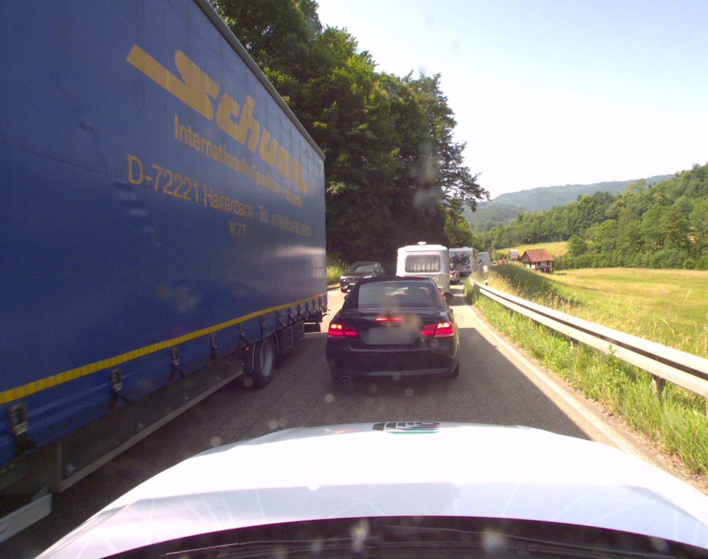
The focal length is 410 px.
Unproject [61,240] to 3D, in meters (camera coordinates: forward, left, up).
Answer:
(2.36, 1.52, 0.21)

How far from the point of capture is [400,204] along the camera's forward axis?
40.1 m

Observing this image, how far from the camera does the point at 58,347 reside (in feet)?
7.71

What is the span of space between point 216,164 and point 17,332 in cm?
239

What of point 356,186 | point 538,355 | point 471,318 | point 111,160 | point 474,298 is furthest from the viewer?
point 356,186

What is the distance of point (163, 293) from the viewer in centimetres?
323

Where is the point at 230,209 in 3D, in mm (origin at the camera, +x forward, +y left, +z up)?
(4414, 1236, 722)

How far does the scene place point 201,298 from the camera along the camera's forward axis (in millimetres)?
3825

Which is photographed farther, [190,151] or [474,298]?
[474,298]

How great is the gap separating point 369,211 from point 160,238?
1253 inches

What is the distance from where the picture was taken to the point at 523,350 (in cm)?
695

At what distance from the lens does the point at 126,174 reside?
9.36 feet

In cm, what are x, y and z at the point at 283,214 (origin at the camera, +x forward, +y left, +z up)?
(623, 99, 96)

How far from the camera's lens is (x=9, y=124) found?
2.07 metres

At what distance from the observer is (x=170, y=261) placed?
3.35 metres

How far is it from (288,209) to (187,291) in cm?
312

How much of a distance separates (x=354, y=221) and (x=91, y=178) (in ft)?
109

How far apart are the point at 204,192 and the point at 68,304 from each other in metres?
1.73

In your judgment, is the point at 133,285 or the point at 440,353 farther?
the point at 440,353

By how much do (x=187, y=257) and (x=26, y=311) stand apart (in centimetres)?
147

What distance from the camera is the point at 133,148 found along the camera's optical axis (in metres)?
2.93

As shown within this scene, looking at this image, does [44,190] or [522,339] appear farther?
[522,339]

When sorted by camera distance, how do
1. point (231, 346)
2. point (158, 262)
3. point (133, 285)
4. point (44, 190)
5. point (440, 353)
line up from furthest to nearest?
point (440, 353) > point (231, 346) > point (158, 262) > point (133, 285) > point (44, 190)
